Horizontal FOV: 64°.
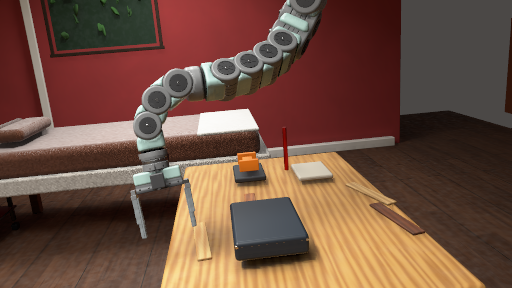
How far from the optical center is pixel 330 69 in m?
4.553

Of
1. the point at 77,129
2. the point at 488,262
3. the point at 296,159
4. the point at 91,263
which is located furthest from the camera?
the point at 77,129

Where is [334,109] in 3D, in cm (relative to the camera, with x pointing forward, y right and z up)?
(466.7, 88.8, 39.0)

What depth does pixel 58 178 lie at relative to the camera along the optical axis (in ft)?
8.747

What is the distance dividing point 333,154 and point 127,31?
3144 millimetres

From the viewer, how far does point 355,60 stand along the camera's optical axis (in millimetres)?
4558

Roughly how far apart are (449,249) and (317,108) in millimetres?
2443

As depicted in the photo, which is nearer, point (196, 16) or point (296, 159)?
point (296, 159)

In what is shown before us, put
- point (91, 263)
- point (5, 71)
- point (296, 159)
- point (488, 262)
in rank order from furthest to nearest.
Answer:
point (5, 71) → point (91, 263) → point (488, 262) → point (296, 159)

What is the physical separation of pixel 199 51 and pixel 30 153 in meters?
2.178

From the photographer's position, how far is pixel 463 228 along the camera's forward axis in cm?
272.1

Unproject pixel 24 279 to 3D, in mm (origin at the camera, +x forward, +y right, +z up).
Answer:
(2518, -1413, -827)

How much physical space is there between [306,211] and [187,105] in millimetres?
3382

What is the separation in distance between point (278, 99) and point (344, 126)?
0.833 meters

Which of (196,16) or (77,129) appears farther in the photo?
(196,16)

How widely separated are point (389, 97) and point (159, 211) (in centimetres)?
287.1

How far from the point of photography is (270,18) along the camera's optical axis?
435.7 cm

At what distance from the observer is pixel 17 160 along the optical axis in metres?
2.633

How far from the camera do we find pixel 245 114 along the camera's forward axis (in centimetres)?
329.2

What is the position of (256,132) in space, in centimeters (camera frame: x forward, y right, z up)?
(277.9, 0.3, 7.7)

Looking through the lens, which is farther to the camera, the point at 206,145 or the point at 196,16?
the point at 196,16

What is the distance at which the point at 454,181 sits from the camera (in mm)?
3541

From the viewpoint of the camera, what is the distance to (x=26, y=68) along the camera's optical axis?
4226 mm
